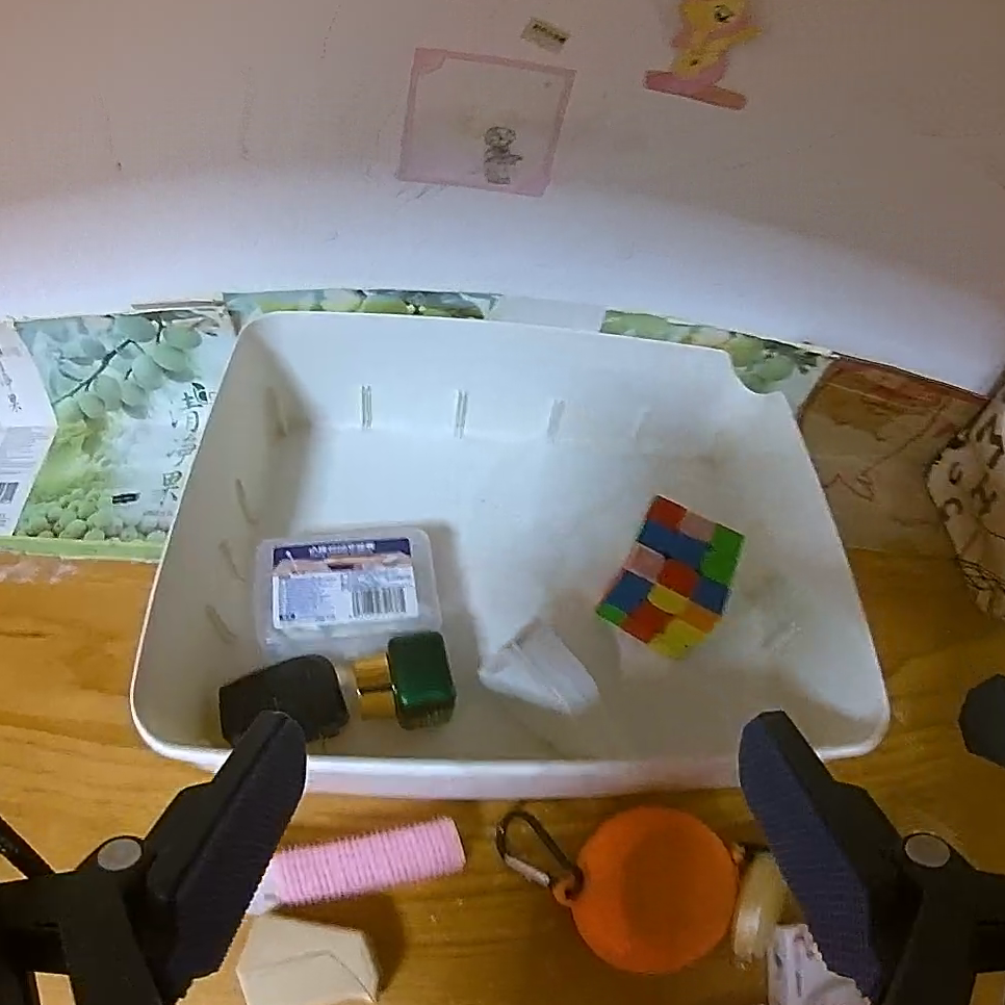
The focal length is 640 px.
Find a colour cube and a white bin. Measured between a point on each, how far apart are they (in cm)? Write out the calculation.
Colour cube: at (671, 578), depth ≈ 29.7 cm
White bin: at (515, 776), depth ≈ 21.4 cm
Difference in the image plane ≈ 9.9 cm
Depth difference = 29.7 - 21.4 = 8.3 cm
Distance = √(difference in the image plane² + depth difference²) = √(9.9² + 8.3²) = 12.9 cm
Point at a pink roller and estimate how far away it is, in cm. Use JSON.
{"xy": [369, 859], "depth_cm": 23.7}
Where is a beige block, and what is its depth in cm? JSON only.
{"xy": [307, 969], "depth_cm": 20.4}
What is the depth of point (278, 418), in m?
0.364
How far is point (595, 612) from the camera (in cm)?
34.2
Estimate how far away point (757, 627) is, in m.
0.347
